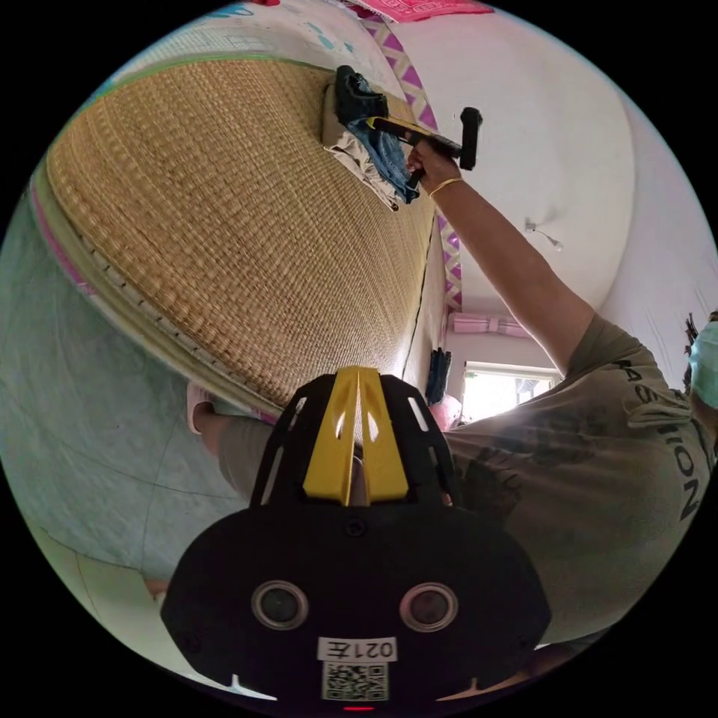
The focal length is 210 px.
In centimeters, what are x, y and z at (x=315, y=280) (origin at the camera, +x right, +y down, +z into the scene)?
(-6.4, -12.4, 28.8)

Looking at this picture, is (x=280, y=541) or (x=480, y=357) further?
(x=480, y=357)

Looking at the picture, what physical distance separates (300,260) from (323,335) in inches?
4.50

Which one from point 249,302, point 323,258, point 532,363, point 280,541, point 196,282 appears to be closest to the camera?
point 280,541

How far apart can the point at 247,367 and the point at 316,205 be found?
26.4 centimetres

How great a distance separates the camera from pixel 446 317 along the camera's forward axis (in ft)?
7.915

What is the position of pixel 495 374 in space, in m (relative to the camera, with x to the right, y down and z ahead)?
(1.637, 0.104, 2.250)

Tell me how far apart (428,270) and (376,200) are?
0.812 metres

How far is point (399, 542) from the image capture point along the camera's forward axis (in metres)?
0.043

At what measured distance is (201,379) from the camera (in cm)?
17.6

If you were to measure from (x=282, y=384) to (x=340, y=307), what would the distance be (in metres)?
0.174

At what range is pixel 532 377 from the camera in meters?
2.086

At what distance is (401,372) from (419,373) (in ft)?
1.172

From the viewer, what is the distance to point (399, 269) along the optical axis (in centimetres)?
61.9

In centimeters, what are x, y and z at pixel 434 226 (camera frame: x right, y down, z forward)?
(59.7, -110.6, 140.6)

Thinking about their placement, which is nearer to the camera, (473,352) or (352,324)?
(352,324)

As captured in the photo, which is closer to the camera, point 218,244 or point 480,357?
point 218,244

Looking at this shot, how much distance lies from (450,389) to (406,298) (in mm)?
1878

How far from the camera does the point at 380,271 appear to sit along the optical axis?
48.8 centimetres

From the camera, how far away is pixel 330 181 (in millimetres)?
283

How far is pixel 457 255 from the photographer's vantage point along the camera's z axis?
1943 millimetres

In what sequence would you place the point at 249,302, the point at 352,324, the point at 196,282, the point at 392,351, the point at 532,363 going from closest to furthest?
the point at 196,282, the point at 249,302, the point at 352,324, the point at 392,351, the point at 532,363

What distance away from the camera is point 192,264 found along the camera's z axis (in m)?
0.136
